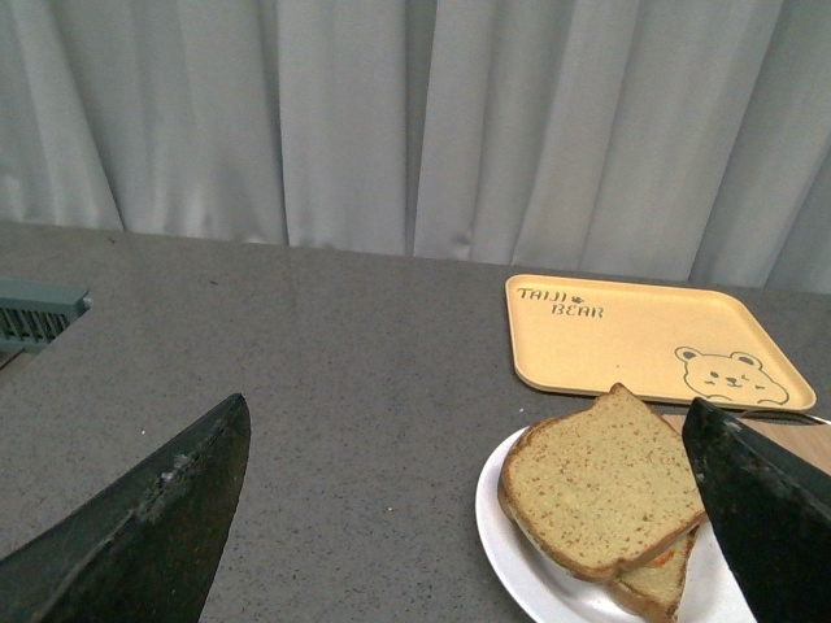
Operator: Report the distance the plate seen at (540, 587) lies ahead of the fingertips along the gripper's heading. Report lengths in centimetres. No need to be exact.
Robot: 12 centimetres
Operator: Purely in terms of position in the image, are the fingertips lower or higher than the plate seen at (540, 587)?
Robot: higher
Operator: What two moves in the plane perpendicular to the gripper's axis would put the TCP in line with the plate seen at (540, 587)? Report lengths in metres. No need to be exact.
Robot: 0.07 metres right; 0.25 metres down
